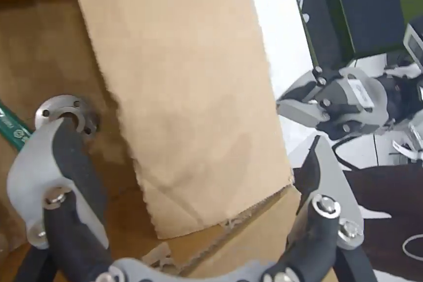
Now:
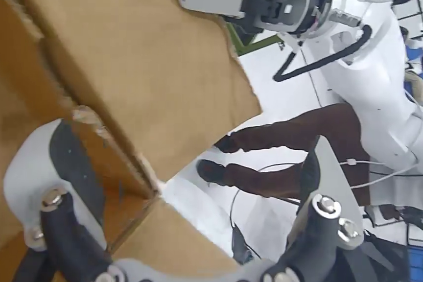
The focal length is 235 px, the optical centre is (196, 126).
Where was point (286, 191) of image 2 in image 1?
hidden
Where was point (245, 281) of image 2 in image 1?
on the gripper
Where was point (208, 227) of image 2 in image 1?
hidden
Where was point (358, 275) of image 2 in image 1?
on the gripper
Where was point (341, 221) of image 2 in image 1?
on the gripper
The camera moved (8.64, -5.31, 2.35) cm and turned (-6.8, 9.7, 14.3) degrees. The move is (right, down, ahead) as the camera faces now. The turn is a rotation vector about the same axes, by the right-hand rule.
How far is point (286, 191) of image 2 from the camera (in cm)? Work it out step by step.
Match in image 1: hidden, so can't triangulate
Estimated depth ~ 93.7 cm
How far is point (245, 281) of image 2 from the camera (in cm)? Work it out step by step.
Match in image 1: it moves with the camera, so can't triangulate
Estimated depth ~ 5.9 cm
